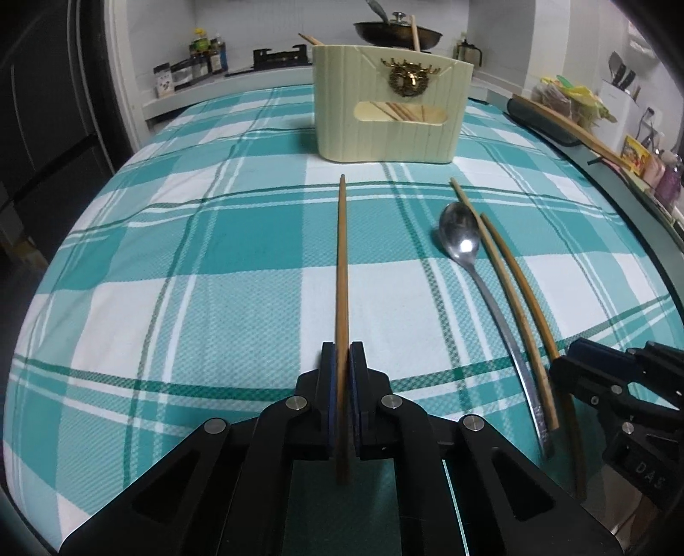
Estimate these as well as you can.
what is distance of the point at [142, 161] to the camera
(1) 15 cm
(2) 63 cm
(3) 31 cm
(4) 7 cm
3
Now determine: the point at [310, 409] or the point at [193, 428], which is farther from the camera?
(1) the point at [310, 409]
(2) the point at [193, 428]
2
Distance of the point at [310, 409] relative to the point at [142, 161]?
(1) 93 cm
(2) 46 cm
2
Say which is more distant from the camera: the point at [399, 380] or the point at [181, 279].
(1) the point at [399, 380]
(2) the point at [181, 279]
2
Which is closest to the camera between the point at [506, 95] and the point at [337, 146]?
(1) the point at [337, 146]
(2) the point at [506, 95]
1
